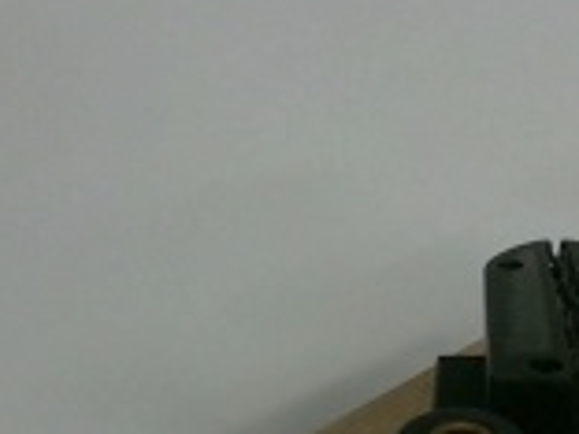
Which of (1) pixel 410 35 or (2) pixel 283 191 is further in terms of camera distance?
(1) pixel 410 35

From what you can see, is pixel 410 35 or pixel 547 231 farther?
pixel 410 35

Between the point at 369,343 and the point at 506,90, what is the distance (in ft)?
0.244

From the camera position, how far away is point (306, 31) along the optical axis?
211 mm

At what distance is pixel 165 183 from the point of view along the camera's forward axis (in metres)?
0.189

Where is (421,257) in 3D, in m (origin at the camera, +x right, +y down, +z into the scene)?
(0.028, 0.009, 0.169)

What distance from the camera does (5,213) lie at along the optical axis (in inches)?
7.47

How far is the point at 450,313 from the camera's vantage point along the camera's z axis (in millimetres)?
161

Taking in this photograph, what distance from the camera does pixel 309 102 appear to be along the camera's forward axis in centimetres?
19.7

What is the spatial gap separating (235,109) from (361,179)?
0.119ft

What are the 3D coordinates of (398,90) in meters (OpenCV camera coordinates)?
(0.027, -0.030, 0.196)

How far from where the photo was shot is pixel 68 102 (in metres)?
0.206

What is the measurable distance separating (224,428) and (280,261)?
37mm

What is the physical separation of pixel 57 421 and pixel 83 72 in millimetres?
88

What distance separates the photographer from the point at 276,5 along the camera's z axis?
21.7 centimetres

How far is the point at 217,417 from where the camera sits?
0.511 feet

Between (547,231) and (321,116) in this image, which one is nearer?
(547,231)

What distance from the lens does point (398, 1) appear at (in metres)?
0.214

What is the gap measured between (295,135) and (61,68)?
60 mm

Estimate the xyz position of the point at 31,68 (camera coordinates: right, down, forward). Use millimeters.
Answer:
(-59, -34, 213)

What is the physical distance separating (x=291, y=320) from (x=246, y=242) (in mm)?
21
